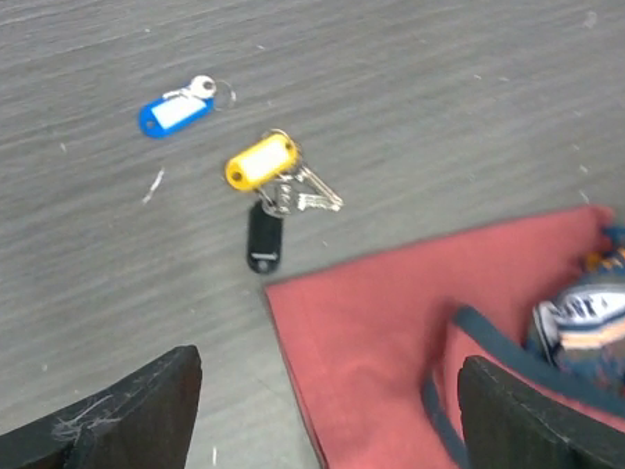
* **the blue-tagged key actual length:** 52mm.
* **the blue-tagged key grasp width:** 23mm.
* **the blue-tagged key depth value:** 333mm.
